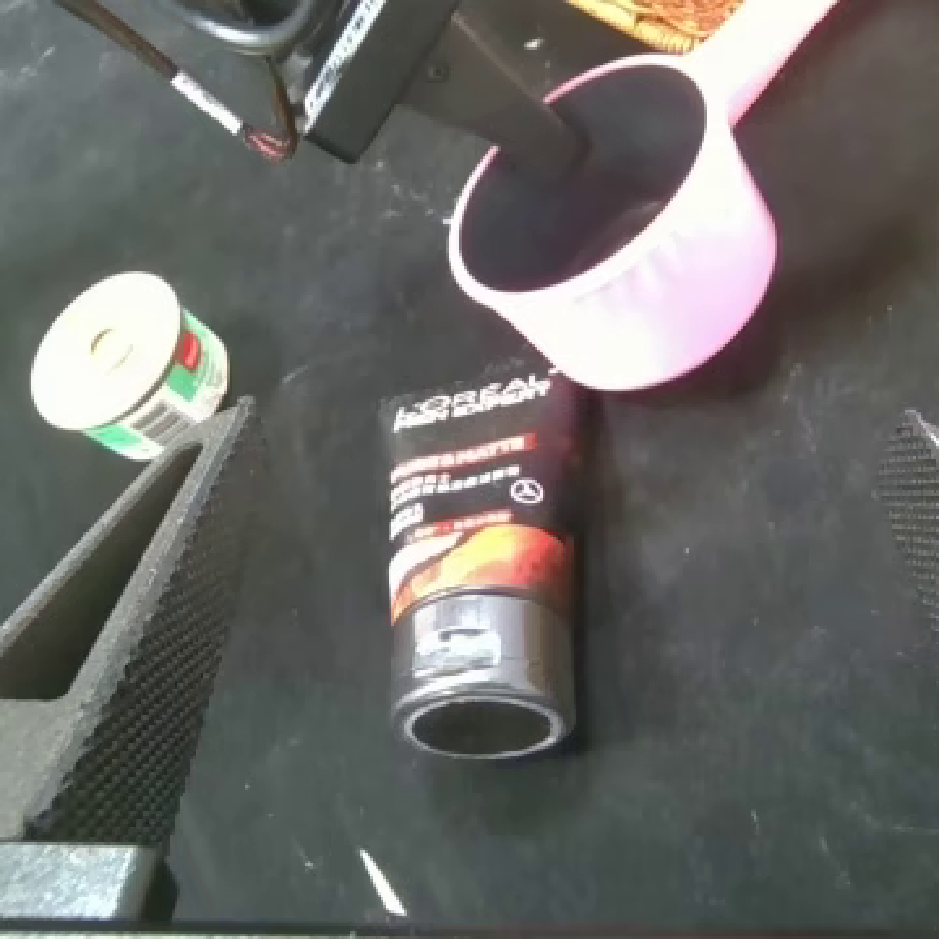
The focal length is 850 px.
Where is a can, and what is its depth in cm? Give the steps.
Pixel: (131, 361)
Opposite edges: (71, 429), (189, 311)
Size in pixels = √((189 − 71)² + (429 − 311)²) = 167 px
Real size ≈ 6.0 cm
Depth = focal length × real size ÷ size in pixels = 850 × 6.0 ÷ 167 = 30.5 cm
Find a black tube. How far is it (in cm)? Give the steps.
Pixel: (483, 434)
Opposite edges: (389, 564), (572, 564)
Size in pixels = 572 − 389 = 183 px
Real size ≈ 5.1 cm
Depth = focal length × real size ÷ size in pixels = 850 × 5.1 ÷ 183 = 23.7 cm
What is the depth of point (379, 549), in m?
0.284
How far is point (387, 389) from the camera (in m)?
0.309
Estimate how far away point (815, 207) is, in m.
0.279
